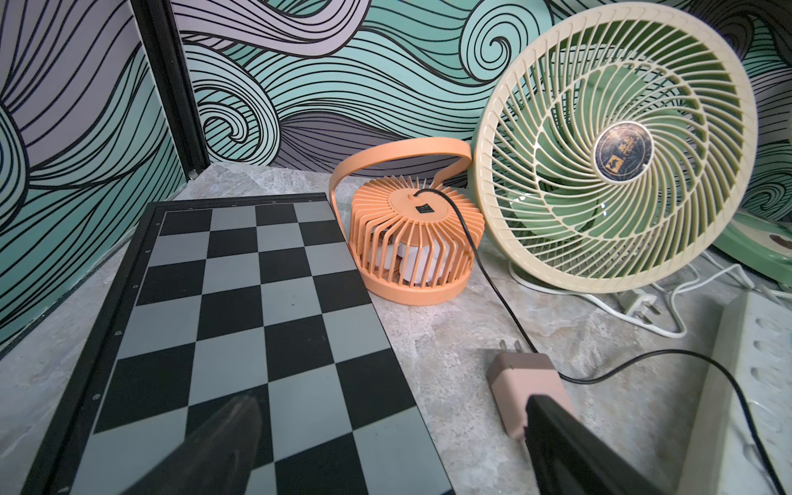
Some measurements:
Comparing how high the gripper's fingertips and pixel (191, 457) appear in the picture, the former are higher.
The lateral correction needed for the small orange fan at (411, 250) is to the right.
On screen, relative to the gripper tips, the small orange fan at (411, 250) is higher.
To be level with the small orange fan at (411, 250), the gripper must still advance 5.4 inches.
